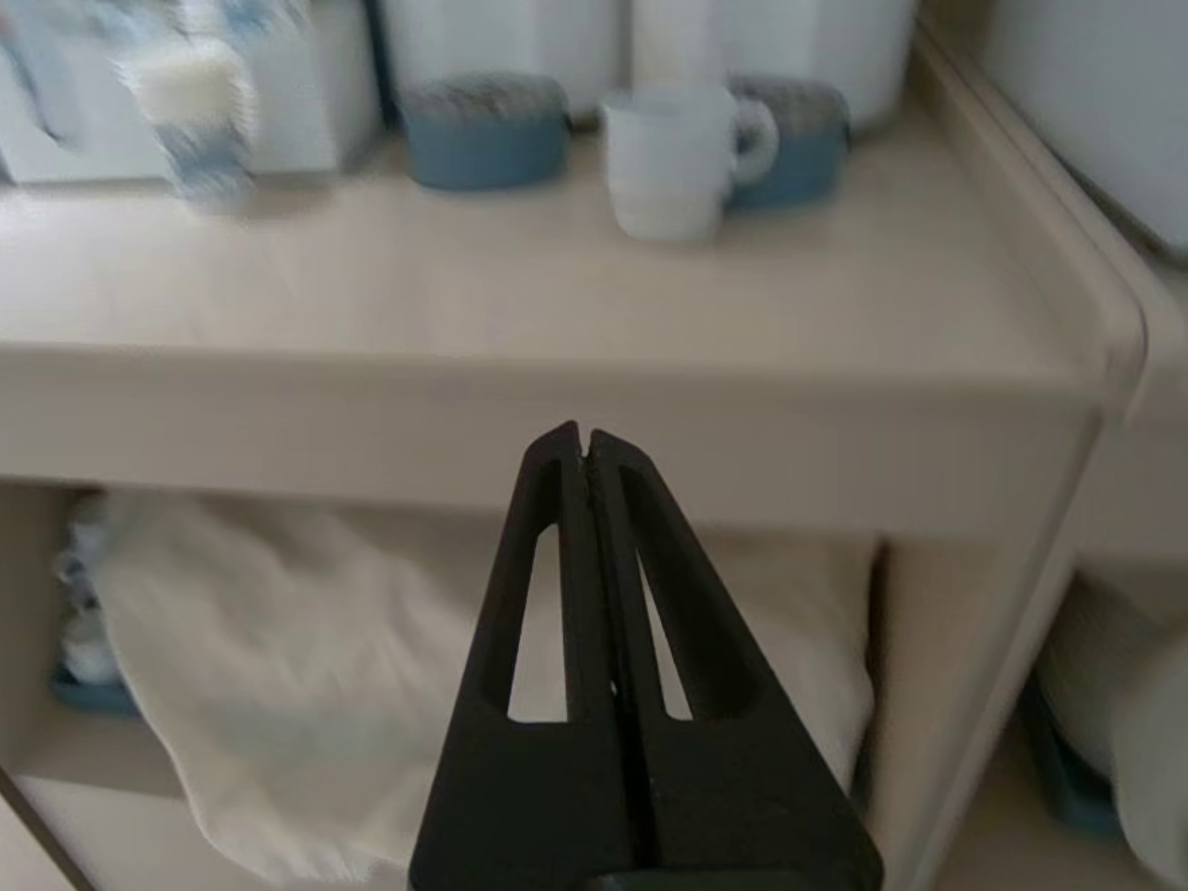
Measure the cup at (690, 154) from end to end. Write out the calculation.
Real span ≈ 8.9 cm
Opposite edges: (690, 85), (690, 242)
Apparent span = 242 - 85 = 157 px
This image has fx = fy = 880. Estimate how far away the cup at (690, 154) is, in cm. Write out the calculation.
Depth = focal length * real span / apparent span = 880 * 8.9 / 157 = 49.9 cm
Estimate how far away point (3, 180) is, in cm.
72.2
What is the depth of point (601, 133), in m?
0.703
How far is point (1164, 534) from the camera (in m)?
0.428
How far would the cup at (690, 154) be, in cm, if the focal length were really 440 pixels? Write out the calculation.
Depth = focal length * real span / apparent span = 440 * 8.9 / 157 = 24.9 cm
